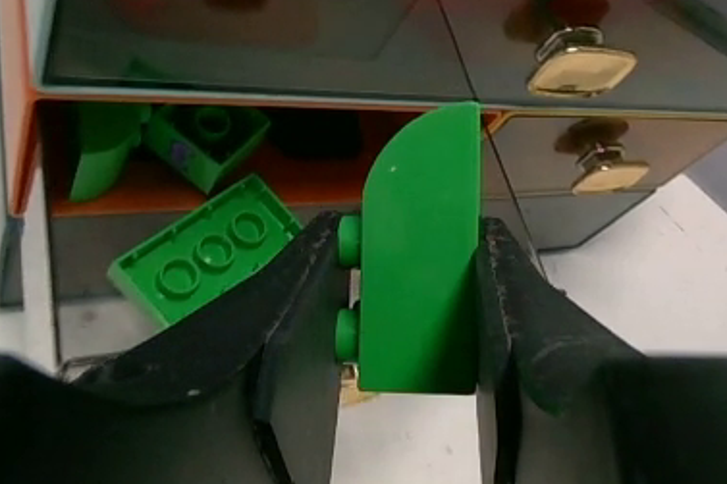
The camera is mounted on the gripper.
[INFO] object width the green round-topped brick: 1.9 cm
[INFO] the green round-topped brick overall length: 4.4 cm
